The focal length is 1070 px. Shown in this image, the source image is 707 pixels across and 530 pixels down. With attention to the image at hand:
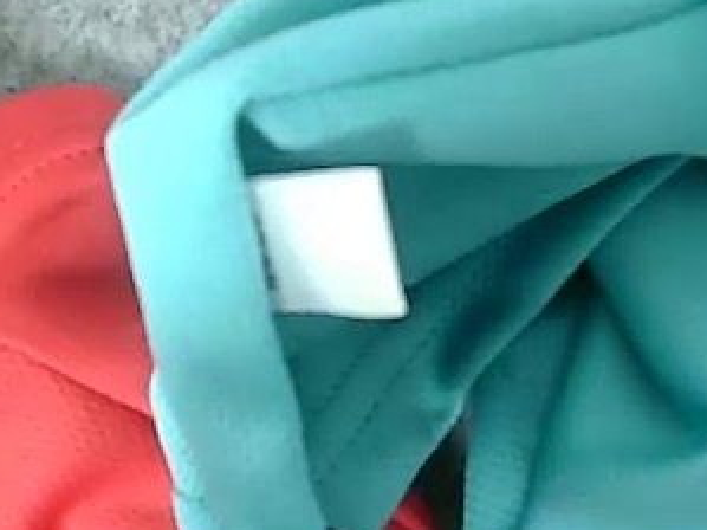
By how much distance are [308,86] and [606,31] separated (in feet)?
0.104

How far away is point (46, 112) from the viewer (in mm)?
165

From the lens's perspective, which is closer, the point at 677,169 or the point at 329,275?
the point at 329,275

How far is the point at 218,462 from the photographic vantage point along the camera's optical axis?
11.3cm

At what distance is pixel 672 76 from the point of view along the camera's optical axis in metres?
0.118

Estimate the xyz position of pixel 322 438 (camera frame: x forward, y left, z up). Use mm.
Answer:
(134, 4, -22)

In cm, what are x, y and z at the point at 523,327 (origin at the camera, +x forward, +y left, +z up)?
(13.7, -2.2, -0.8)

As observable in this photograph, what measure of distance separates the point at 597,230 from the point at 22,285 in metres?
0.073

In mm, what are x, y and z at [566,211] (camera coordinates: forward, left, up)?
(132, -26, 6)

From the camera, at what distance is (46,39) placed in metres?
0.185

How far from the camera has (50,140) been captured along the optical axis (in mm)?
160

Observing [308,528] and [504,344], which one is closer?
[308,528]

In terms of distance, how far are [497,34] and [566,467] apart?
0.053 meters

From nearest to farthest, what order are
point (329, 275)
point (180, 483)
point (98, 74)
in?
point (329, 275) < point (180, 483) < point (98, 74)

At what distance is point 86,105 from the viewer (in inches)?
6.59

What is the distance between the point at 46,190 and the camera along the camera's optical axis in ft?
0.507

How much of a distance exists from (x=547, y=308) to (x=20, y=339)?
6.7 cm

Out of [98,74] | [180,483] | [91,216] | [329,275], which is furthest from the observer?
[98,74]

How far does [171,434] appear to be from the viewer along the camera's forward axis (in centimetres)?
12.1

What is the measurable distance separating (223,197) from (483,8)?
0.105 ft

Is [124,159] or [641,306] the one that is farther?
[641,306]

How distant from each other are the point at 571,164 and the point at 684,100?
15mm

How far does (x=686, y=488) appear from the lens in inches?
4.87
